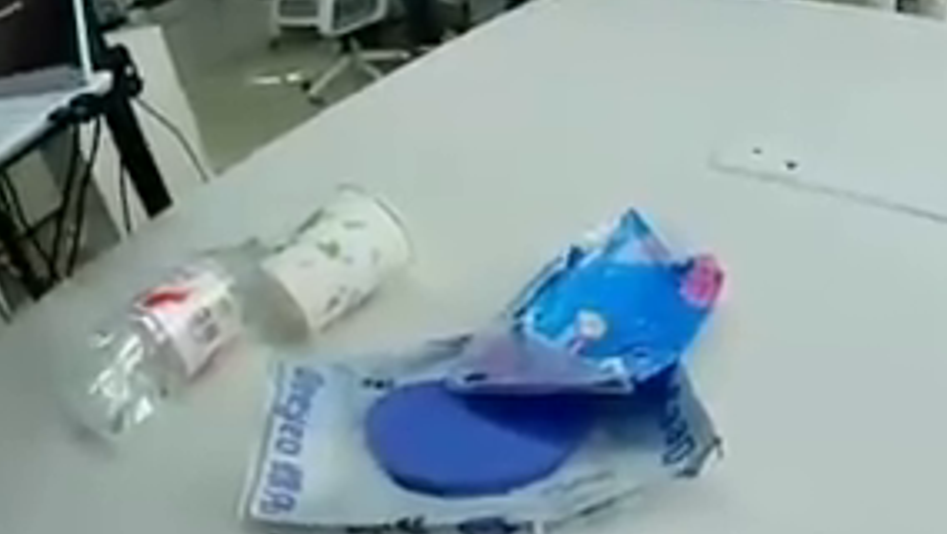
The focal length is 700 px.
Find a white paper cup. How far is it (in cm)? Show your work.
Pixel: (348, 245)
Edge pixels: (284, 307), (390, 211)
Span in the image = sqrt((390 - 284)**2 + (307 - 211)**2) = 143 px
Actual span ~ 8.5 cm
Distance from the camera = focal length * actual span / span in the image = 700 * 8.5 / 143 = 41.6 cm
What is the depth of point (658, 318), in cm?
33.3
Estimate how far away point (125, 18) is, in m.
4.558
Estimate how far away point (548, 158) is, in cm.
54.9
